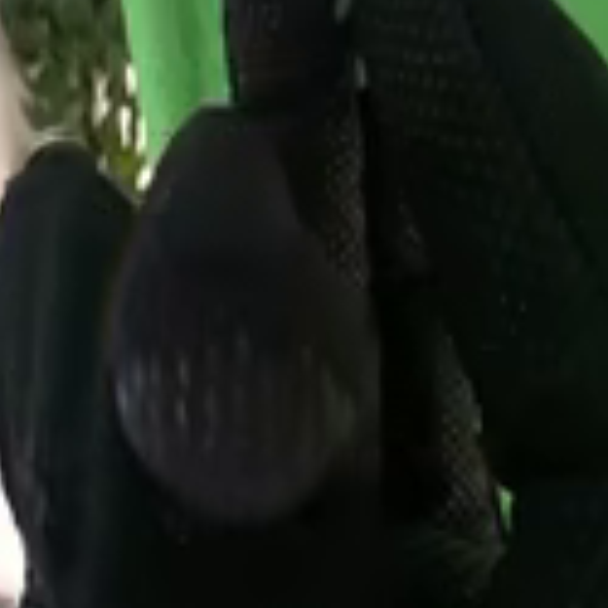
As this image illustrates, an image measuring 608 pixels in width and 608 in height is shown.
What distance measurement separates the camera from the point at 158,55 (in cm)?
121.5

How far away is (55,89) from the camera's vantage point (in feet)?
8.298

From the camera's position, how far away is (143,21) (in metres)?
1.204

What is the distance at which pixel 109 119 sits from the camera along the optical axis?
2.718 meters

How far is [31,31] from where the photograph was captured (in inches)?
97.56

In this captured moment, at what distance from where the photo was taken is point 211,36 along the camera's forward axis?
1223 millimetres

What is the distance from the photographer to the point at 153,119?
4.089 ft

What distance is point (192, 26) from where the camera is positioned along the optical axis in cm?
121.5
